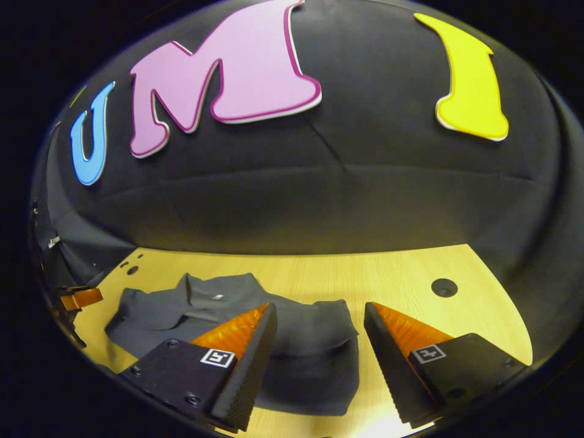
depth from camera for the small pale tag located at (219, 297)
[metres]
0.334 metres
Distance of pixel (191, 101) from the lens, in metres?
0.208 metres
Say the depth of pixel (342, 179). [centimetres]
27.0 centimetres
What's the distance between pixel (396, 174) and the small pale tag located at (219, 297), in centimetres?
39.3 centimetres
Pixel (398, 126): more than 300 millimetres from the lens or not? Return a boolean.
false
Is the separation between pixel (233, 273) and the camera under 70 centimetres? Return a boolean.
true
